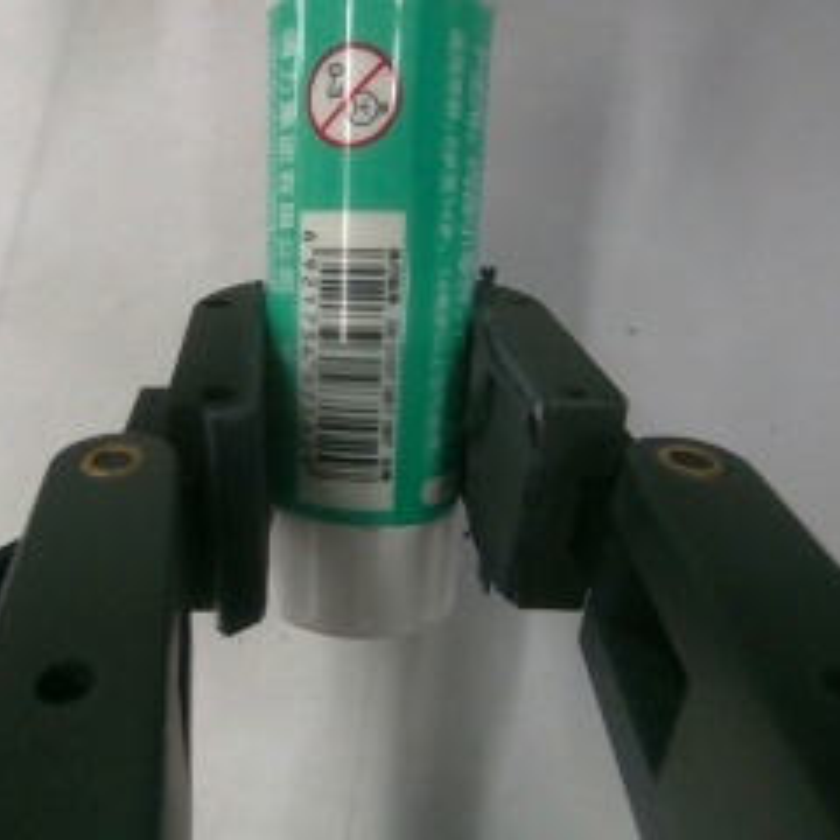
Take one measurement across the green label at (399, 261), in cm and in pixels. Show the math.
True size ≈ 2.2 cm
Opposite edges: (271, 260), (477, 263)
Apparent size = sqrt((477 - 271)^2 + (263 - 260)^2) = 206 px
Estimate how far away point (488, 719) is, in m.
0.119
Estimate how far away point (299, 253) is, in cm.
7.9
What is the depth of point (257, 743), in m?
0.127
